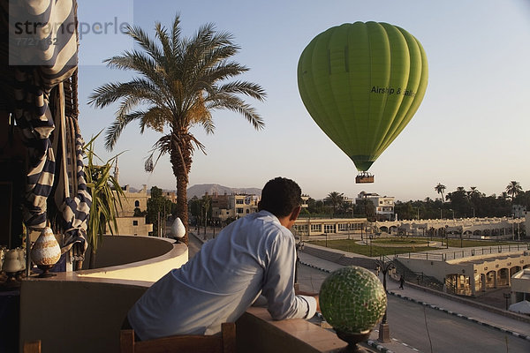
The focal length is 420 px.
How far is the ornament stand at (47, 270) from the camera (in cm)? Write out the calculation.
Edges: (37, 275), (56, 275)
Actual span ≈ 17.1 cm
Span in pixels = 56 − 37 = 19 px
Depth = focal length × actual span ÷ span in pixels = 420 × 17.1 ÷ 19 = 378.0 cm
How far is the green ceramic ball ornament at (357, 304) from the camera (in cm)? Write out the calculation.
Edges: (318, 299), (387, 299)
Actual span ≈ 28.8 cm
Span in pixels = 387 − 318 = 69 px
Depth = focal length × actual span ÷ span in pixels = 420 × 28.8 ÷ 69 = 175.3 cm
